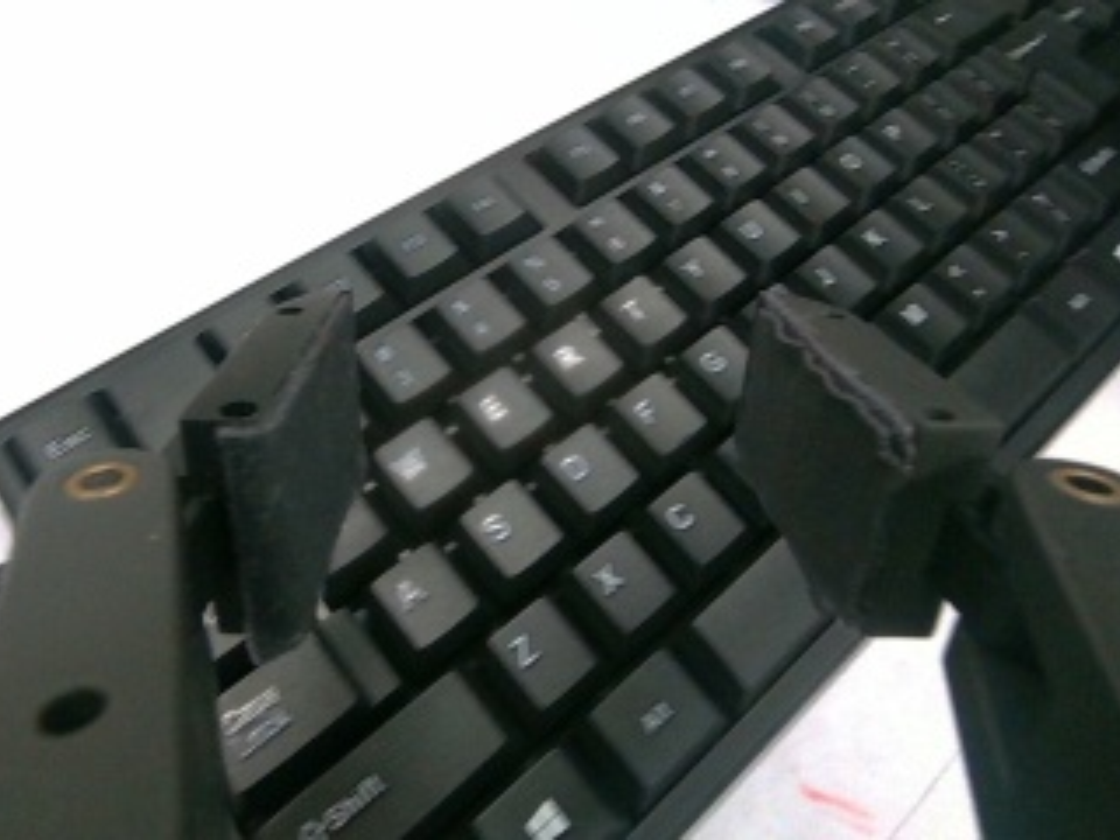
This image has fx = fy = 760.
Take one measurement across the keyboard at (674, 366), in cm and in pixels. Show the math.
Actual size ≈ 12.9 cm
Edges: (547, 131), (837, 666)
Size in pixels = √((837 − 547)² + (666 − 131)²) = 609 px
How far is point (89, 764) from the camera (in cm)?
4.8
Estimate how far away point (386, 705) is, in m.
0.121
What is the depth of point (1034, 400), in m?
0.160
